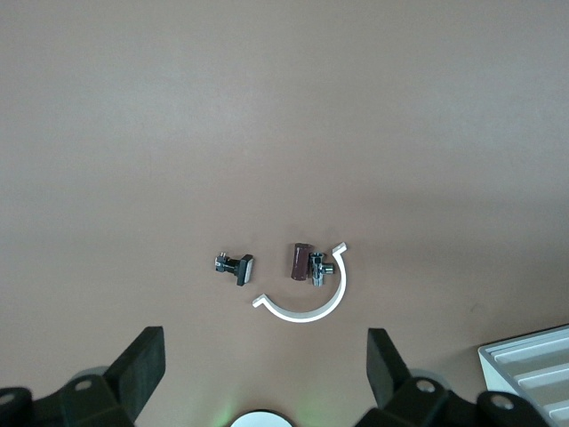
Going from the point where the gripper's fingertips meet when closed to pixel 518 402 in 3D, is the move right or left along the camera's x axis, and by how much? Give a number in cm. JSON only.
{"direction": "right", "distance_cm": 7.5}

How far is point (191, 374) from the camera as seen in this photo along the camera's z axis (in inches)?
26.87

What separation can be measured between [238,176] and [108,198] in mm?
242

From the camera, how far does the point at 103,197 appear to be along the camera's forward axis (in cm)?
62.0

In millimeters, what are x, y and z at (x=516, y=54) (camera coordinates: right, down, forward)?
(363, -257, 540)

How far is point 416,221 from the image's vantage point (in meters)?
0.601

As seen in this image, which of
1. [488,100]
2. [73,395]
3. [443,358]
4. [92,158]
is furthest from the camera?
[443,358]

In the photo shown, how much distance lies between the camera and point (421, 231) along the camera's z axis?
0.604 meters

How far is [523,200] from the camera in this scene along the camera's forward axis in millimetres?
585

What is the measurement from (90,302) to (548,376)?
32.47 inches

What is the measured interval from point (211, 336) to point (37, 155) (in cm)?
45.7

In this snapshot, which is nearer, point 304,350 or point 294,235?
point 294,235

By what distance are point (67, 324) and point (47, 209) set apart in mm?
230

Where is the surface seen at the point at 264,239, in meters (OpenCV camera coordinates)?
(-0.041, 0.040, 0.621)

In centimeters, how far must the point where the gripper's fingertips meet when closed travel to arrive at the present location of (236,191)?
46.1

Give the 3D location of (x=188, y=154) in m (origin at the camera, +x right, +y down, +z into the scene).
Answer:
(-0.172, -0.109, 0.597)

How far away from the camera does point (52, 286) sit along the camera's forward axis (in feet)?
2.163

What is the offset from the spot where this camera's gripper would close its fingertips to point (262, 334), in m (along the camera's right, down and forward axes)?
(-0.037, 0.161, 0.494)

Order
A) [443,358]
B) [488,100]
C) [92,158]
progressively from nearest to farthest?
[488,100] → [92,158] → [443,358]

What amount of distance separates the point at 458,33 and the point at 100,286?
76.4cm

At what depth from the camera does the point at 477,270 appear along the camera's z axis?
61.3 cm

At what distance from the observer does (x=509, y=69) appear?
1.788ft

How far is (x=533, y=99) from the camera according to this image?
0.552 m

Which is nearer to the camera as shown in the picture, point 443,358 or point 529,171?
point 529,171

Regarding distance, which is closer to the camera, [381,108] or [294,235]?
[381,108]

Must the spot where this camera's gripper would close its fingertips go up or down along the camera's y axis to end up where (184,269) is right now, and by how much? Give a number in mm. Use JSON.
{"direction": "down", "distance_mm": 34}

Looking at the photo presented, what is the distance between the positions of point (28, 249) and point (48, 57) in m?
0.349
